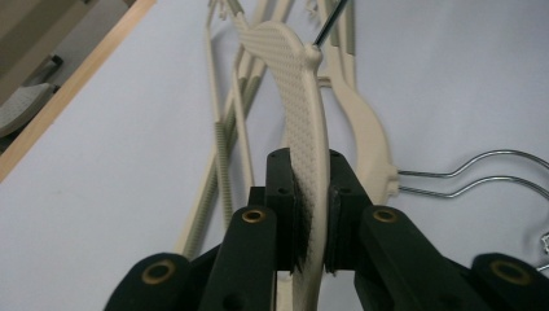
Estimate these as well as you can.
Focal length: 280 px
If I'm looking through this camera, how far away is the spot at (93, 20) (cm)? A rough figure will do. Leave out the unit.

184

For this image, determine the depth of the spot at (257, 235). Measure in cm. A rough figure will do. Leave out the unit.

6

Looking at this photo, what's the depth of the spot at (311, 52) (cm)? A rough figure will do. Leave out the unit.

8

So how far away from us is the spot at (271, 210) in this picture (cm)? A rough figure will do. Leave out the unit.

7

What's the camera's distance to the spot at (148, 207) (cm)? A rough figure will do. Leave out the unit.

22

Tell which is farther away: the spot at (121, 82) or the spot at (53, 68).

spot at (53, 68)

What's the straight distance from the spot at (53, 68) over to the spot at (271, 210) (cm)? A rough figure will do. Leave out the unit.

220

